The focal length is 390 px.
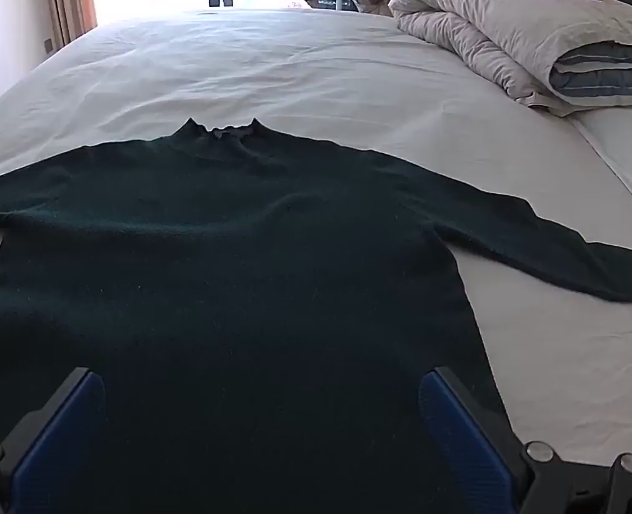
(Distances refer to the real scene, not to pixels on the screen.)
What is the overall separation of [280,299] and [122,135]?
1.270ft

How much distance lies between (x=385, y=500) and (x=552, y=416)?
0.175 m

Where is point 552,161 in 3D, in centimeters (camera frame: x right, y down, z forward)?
(47.1, -18.3, 63.2)

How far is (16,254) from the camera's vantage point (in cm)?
30.6

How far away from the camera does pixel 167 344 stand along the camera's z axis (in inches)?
10.79

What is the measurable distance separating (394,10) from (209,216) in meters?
1.381

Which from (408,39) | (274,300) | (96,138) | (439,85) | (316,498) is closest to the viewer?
(316,498)

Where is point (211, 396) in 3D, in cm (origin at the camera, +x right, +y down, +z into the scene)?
(-7.2, 10.0, 25.2)

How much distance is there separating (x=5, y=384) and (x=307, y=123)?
52.6 cm

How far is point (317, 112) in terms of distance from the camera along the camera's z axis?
60.3 cm

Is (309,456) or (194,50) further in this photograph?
(194,50)

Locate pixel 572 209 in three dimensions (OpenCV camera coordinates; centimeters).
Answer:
(42.4, -7.5, 51.9)

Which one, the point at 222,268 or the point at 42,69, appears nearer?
the point at 222,268

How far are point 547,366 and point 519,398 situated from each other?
54 millimetres

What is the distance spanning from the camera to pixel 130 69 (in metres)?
0.716

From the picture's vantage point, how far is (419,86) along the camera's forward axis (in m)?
0.774

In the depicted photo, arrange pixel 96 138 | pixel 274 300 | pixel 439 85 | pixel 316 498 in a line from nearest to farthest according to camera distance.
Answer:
1. pixel 316 498
2. pixel 274 300
3. pixel 96 138
4. pixel 439 85

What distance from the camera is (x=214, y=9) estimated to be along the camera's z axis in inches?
51.87

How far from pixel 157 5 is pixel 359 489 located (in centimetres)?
406.7

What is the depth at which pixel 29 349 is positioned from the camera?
0.243 meters

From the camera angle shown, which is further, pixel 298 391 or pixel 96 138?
pixel 96 138

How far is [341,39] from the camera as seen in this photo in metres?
1.013

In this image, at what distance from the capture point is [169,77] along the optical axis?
68.3 centimetres
